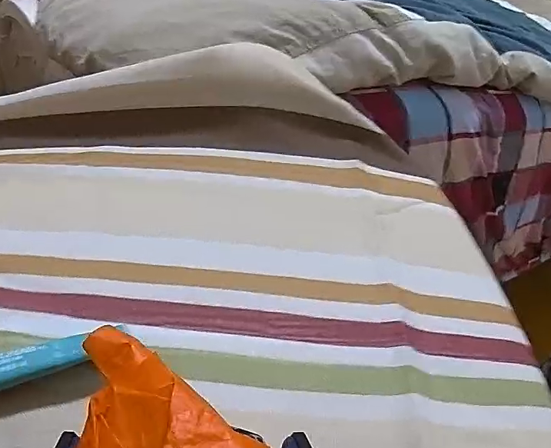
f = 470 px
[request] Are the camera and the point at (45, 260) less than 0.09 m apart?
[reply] no
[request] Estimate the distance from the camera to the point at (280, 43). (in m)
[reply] Around 0.364 m.
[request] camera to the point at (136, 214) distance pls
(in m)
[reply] Its depth is about 0.209 m.
